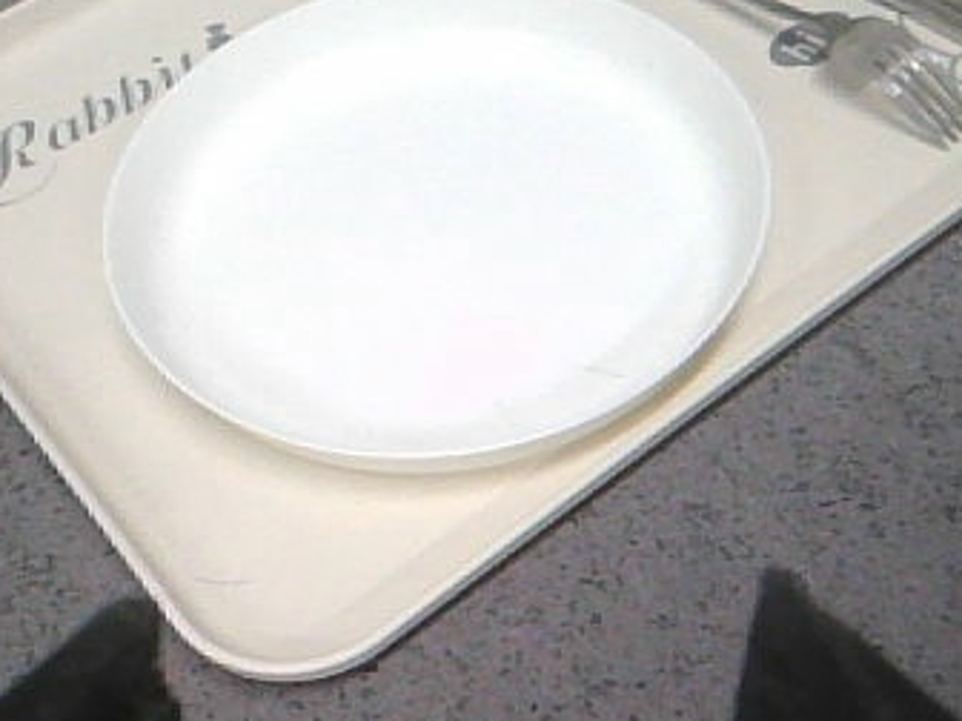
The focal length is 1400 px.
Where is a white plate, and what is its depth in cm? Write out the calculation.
Location: (442, 216)
Endpoints: (107, 221), (765, 221)
Size in the image = 765 - 107 = 658 px
Real size: about 18.0 cm
Distance = focal length * real size / size in the image = 1400 * 18.0 / 658 = 38.3 cm
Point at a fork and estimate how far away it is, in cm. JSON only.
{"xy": [866, 55], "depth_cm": 42.7}
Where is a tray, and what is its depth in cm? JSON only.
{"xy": [282, 559], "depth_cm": 33.9}
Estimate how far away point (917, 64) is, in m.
0.423
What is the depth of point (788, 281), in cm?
37.9
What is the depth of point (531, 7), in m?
0.434
